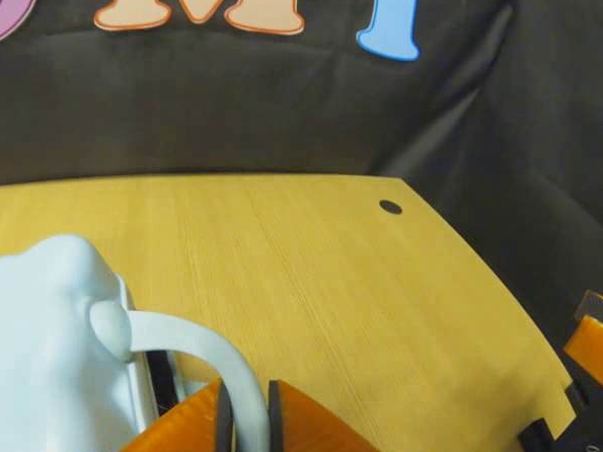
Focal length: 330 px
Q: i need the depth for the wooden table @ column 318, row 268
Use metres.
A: 0.471 metres
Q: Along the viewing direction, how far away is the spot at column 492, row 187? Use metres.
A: 0.809 metres
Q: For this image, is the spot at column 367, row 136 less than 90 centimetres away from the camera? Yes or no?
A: yes
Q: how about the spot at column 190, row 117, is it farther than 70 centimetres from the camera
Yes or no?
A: no
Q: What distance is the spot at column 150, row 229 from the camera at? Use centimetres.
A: 44.9 centimetres
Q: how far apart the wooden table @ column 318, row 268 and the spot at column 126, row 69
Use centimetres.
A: 45.4 centimetres
